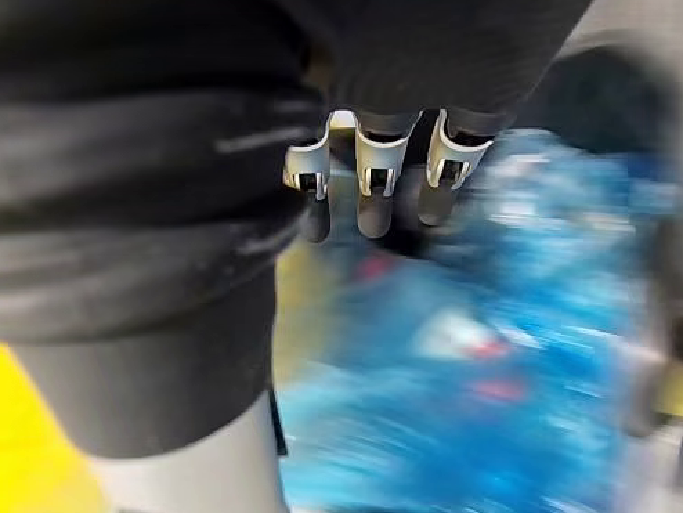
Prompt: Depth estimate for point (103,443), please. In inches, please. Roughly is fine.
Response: 2

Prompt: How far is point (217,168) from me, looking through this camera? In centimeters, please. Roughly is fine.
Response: 5

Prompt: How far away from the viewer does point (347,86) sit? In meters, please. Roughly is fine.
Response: 0.08

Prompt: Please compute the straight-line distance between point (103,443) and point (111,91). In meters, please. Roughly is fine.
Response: 0.04

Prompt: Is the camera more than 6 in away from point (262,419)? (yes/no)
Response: no

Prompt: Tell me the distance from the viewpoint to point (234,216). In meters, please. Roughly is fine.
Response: 0.05

